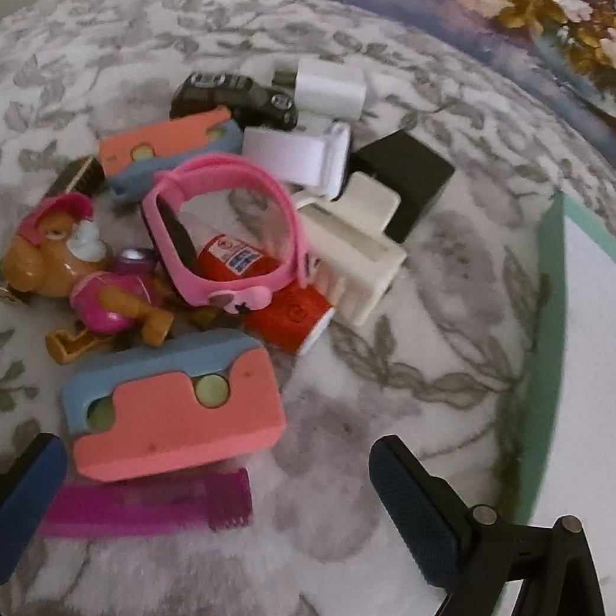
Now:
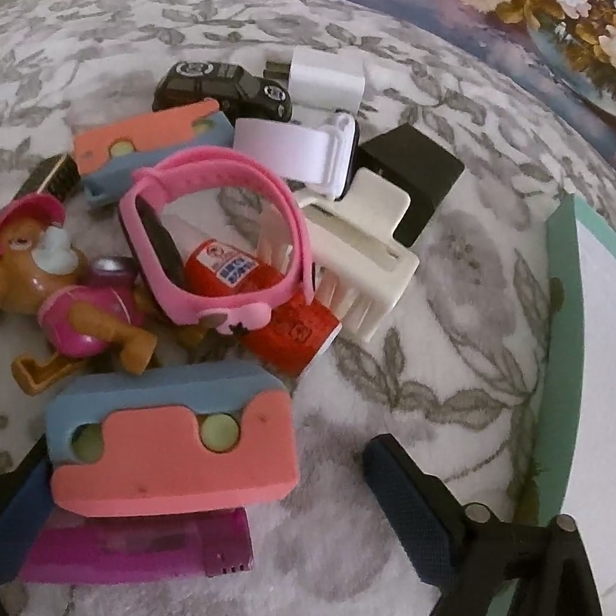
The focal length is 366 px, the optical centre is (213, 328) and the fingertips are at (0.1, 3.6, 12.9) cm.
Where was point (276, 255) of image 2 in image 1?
[278, 249]
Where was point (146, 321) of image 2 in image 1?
[165, 303]
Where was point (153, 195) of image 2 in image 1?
[171, 195]
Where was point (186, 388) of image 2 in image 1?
[185, 355]
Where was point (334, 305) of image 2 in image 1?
[328, 292]
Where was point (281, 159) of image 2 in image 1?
[283, 164]
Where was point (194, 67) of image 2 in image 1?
[207, 78]
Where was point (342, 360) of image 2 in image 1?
[337, 342]
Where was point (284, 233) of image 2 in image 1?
[283, 228]
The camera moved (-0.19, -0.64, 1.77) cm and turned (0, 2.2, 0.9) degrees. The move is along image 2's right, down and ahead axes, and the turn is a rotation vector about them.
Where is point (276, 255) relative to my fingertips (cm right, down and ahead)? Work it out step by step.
Same point in image 1: (278, 249)
Lens distortion: small
Without the rotation = (278, 249) rotated by (0, -2.2, -0.9) degrees = (262, 249)
Disparity in x = 262 - 276 = -14 px
Pixels from centre = 262 - 213 = 49 px
Depth = (focal length * move right - pixels from centre * move ahead) / disparity = (366 * (-0.19) - 49 * 1.77) / (-14) = (-69.54 - 86.73) / (-14) = -156.27 / (-14) = 11.2 cm
Right of the camera = (x - centre x) * depth / focal length = (276 - 213) * 11.2 / 366 = 1.9 cm
Down from the camera = (y - centre y) * depth / focal length = (255 - 328) * 11.2 / 366 = -2.2 cm
Offset = (right, down, depth) - fingertips = (1.9, -2.2, 11.2) - (0.1, 3.6, 12.9) = (1.8, -5.8, -1.7) cm
Would closing now pinch that exact spot? no
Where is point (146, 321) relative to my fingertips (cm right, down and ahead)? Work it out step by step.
Same point in image 1: (165, 303)
Lens distortion: small
Without the rotation = (165, 303) rotated by (0, -2.2, -0.9) degrees = (150, 304)
Disparity in y = 304 - 321 = -17 px
Pixels from centre = 304 - 328 = -24 px
Depth = (focal length * move down - pixels from centre * move ahead) / disparity = (366 * (-0.64) - (-24) * 1.77) / (-17) = (-234.24 - (-42.48)) / (-17) = -191.76 / (-17) = 11.3 cm
Right of the camera = (x - centre x) * depth / focal length = (146 - 213) * 11.3 / 366 = -2.1 cm
Down from the camera = (y - centre y) * depth / focal length = (321 - 328) * 11.3 / 366 = -0.2 cm
Offset = (right, down, depth) - fingertips = (-2.1, -0.2, 11.3) - (0.1, 3.6, 12.9) = (-2.2, -3.8, -1.6) cm
Would closing now pinch that exact spot? no
